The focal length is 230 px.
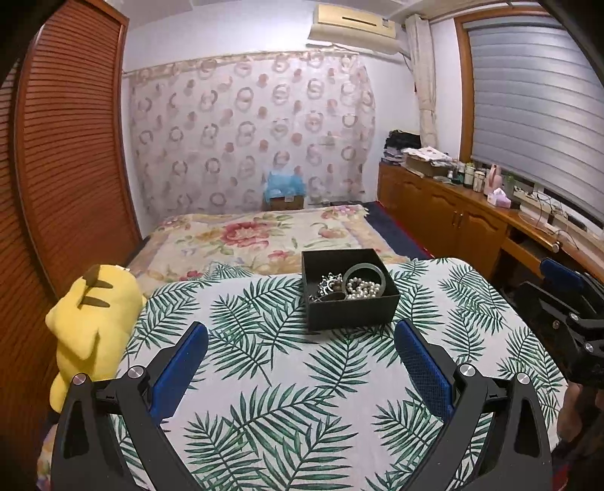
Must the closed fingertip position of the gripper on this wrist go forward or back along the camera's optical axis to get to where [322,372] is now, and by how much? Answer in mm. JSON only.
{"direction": "forward", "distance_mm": 129}

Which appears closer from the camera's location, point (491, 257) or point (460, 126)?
point (491, 257)

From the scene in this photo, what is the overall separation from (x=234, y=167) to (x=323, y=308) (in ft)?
6.49

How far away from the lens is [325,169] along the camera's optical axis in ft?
6.94

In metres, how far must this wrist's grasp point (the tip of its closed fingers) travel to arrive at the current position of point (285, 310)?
0.23

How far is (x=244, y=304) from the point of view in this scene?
36.6 centimetres

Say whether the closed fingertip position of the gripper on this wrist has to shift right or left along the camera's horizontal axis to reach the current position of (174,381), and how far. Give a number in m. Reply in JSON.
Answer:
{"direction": "left", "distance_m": 0.050}

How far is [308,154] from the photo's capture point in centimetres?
203.2

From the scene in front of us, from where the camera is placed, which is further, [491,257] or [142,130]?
[142,130]

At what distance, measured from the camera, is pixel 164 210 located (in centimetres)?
196.1

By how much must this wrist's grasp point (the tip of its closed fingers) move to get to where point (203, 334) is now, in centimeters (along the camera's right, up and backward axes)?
(-5.0, -0.4, 2.5)

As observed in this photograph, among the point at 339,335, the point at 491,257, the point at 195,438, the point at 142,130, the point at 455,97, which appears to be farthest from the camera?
the point at 142,130

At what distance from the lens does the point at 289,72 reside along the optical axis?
1597 millimetres

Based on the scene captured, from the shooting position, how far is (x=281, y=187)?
2.06m

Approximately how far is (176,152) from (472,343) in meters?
2.30

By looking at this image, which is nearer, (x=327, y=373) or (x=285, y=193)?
(x=327, y=373)

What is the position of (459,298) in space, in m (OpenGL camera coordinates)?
(0.292, -0.078, -0.358)

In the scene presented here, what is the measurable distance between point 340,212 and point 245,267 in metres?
0.79

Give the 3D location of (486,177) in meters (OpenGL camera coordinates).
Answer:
(1.334, 0.574, -1.216)

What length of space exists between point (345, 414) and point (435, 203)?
1715 millimetres

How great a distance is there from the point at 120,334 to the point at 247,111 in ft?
6.42

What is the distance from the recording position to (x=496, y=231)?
3.273ft

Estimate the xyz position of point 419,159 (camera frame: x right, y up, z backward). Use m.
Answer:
(0.918, 0.761, -1.536)

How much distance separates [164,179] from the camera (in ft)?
5.96

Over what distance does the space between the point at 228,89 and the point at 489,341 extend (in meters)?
2.27

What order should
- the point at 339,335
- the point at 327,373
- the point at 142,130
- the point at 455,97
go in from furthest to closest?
1. the point at 142,130
2. the point at 455,97
3. the point at 339,335
4. the point at 327,373

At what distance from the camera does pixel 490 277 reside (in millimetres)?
1085
